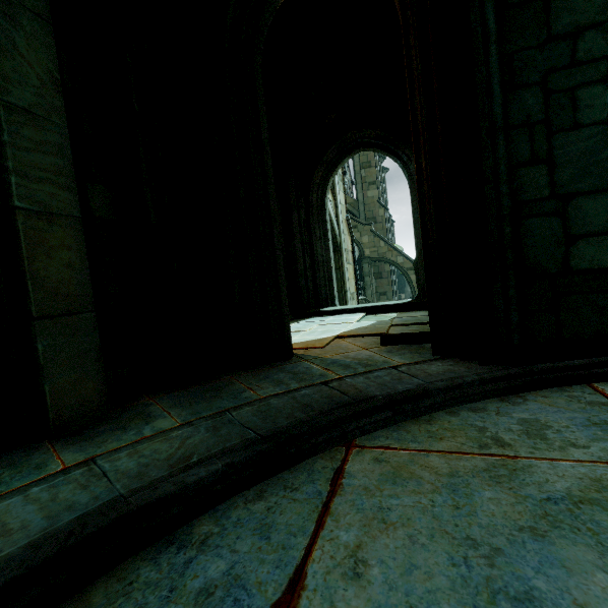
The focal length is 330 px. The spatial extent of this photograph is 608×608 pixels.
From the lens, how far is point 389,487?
1.55 m

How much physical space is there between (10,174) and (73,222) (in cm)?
49

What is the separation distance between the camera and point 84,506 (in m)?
1.55

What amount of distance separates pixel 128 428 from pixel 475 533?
7.67 feet

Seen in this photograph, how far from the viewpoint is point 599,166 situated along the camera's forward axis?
2601 mm

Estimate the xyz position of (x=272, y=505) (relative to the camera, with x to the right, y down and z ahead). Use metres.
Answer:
(-0.14, 0.93, 1.51)

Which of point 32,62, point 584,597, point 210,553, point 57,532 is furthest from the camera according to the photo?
point 32,62

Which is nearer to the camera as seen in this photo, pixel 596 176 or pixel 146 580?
pixel 146 580

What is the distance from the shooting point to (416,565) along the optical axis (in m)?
1.12

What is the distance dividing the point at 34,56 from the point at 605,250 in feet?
15.7

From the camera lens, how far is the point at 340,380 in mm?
3062

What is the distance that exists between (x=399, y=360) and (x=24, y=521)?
3.12m

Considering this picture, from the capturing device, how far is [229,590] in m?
1.11

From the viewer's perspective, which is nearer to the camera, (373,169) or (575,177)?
(575,177)

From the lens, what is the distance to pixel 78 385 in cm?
262

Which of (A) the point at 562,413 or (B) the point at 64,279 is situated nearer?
(A) the point at 562,413

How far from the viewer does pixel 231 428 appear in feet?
7.42

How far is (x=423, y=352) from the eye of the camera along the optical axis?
3778 millimetres

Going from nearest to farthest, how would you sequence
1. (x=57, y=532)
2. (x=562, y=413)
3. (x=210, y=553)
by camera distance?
(x=210, y=553), (x=57, y=532), (x=562, y=413)

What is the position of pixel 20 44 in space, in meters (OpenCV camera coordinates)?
(-2.13, -1.95, 2.43)

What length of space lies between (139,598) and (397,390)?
203cm

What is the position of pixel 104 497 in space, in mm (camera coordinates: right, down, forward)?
(-990, 959, 1611)

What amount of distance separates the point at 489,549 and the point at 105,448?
2223 mm
